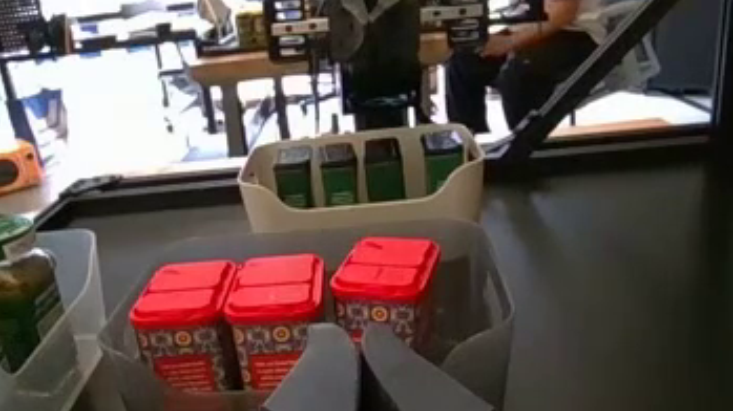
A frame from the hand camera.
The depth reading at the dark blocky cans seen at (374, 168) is 631 millimeters.
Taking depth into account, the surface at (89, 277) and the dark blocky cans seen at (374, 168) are 287 millimeters apart.
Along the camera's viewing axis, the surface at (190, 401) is 309 millimeters out.
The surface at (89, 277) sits 431 millimeters from the camera.
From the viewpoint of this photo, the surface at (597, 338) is 487 millimeters away.
